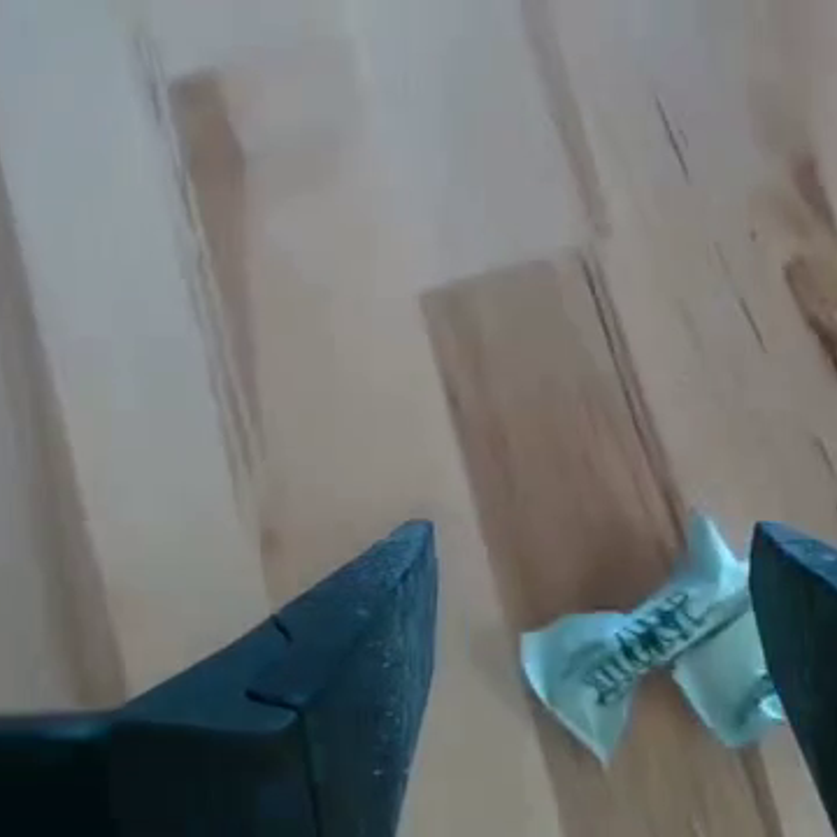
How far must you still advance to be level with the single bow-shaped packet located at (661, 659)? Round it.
3 cm.

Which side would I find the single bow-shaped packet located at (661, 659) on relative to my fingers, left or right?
Right.

